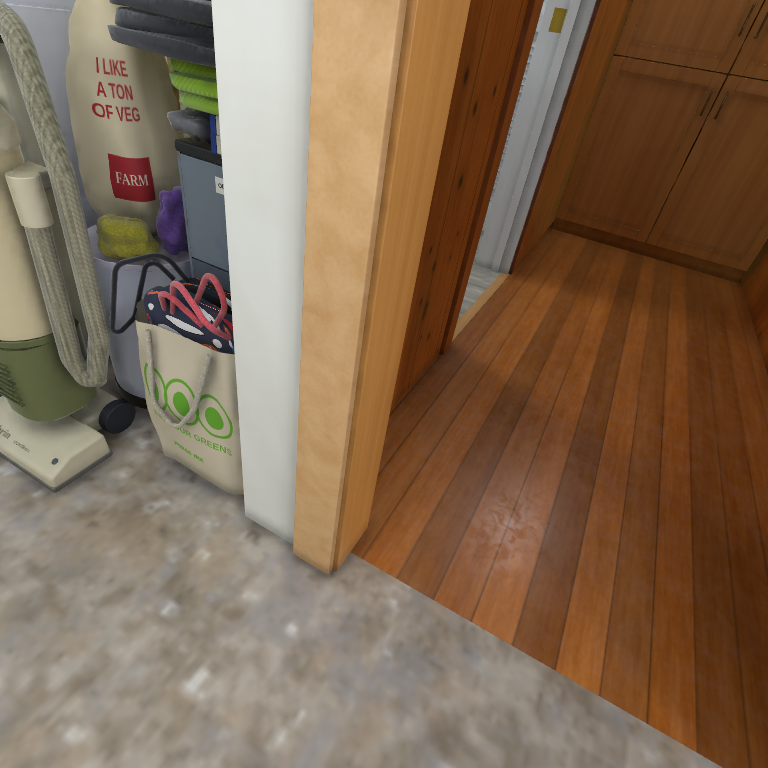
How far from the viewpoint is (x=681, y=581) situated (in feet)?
3.350

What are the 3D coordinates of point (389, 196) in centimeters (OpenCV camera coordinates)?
(0.6, -19.6, 48.8)

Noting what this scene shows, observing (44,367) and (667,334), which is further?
(667,334)

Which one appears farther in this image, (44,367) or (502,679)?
(44,367)

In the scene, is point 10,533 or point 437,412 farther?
point 437,412

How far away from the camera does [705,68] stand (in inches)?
87.45

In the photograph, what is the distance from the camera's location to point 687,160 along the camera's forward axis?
2.419 meters

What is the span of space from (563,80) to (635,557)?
1.702 m

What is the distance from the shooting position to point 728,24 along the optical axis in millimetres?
2122

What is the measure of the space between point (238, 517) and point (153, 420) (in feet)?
0.944

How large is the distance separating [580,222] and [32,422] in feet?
9.282

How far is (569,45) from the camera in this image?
5.620 ft

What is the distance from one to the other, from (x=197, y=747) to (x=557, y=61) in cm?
222.7

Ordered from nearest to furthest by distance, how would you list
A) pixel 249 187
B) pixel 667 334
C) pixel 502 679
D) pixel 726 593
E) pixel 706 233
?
pixel 249 187, pixel 502 679, pixel 726 593, pixel 667 334, pixel 706 233

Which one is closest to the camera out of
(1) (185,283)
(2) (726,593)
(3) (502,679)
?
(3) (502,679)

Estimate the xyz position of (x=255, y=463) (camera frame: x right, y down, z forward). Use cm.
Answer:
(-24.1, 14.9, 87.6)

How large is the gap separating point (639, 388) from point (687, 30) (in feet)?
6.071

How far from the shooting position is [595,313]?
6.695 feet

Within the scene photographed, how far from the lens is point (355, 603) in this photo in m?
0.883

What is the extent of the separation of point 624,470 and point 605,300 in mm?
1148

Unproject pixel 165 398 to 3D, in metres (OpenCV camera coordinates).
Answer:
(-0.436, 0.029, 0.934)

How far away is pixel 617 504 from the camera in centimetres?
117.4

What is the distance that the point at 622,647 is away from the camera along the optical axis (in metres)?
0.887
